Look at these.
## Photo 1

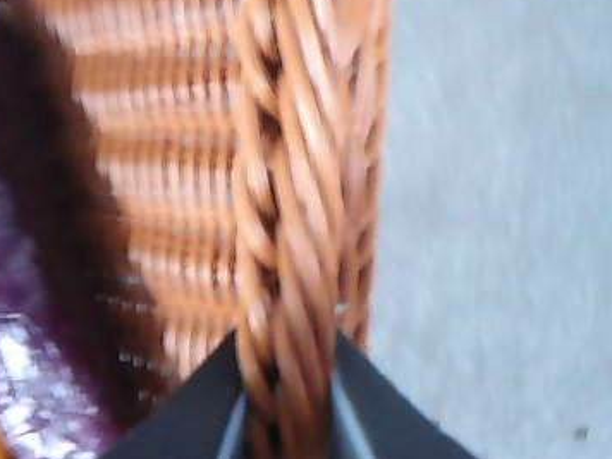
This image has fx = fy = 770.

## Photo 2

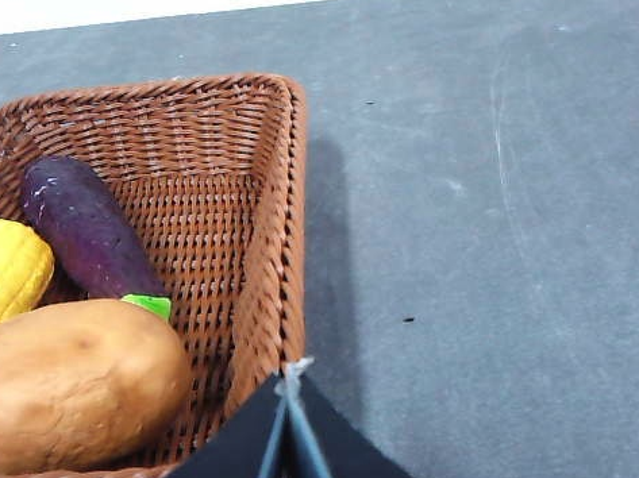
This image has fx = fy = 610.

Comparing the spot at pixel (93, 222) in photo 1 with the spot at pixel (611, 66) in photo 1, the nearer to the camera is the spot at pixel (93, 222) in photo 1.
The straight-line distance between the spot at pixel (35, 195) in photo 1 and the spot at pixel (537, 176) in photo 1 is 20.0 cm.
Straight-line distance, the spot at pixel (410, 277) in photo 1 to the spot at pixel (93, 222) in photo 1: 15.1 cm.
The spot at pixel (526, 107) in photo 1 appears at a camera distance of 32.3 cm.
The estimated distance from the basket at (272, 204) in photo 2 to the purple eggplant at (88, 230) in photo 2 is 8.8 cm.
